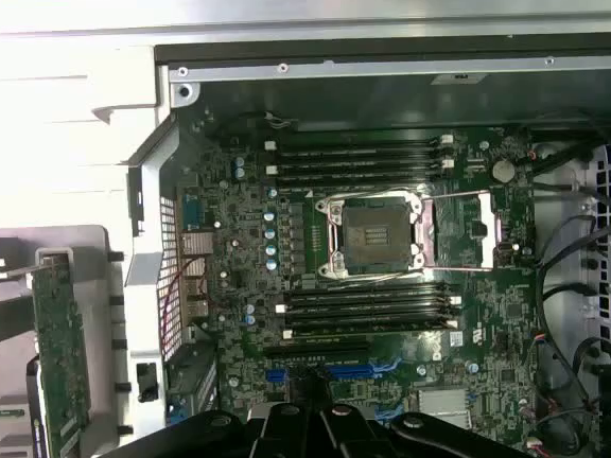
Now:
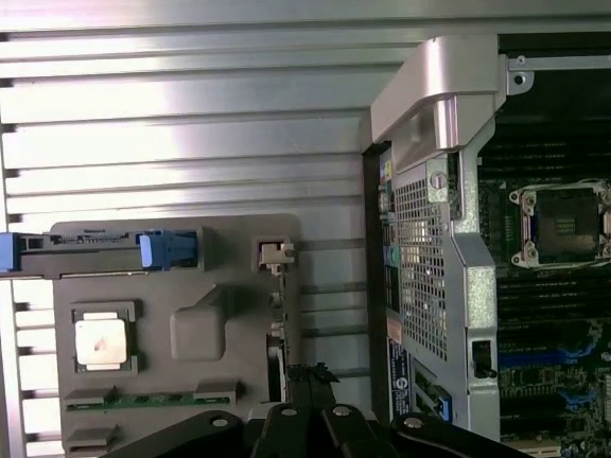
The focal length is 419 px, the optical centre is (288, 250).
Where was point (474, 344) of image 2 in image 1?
[138, 365]
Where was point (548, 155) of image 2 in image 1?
[357, 162]
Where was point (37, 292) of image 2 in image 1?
out of view
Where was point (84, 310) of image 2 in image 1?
out of view
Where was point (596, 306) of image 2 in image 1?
[410, 319]
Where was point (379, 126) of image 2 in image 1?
hidden
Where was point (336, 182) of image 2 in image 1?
hidden
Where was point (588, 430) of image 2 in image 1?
hidden
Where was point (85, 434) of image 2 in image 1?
out of view
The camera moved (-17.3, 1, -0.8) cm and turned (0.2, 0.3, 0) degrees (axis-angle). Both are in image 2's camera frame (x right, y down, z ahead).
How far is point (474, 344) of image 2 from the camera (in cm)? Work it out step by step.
In image 1: (138, 365)
Lens distortion: small
Corrected for the turn = (138, 365) rotated by (-0.2, -0.3, 0) degrees = (135, 367)
Disparity in x = 135 - 474 = -339 px
Pixels from centre = 135 - 288 = -153 px
Depth = (focal length * move right - pixels from centre * move ahead) / disparity = (419 * (-17.3) - (-153) * (-0.8)) / (-339) = (-7248.7 - 122.4) / (-339) = -7371.1 / (-339) = 21.7 cm
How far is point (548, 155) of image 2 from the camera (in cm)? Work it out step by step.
In image 1: (357, 162)
Lens distortion: small
Corrected for the turn = (357, 162) rotated by (-0.2, -0.3, 0) degrees = (355, 164)
Disparity in x = 355 - 548 = -193 px
Pixels from centre = 355 - 288 = 67 px
Depth = (focal length * move right - pixels from centre * move ahead) / disparity = (419 * (-17.3) - 67 * (-0.8)) / (-193) = (-7248.7 - (-53.6)) / (-193) = -7195.1 / (-193) = 37.3 cm
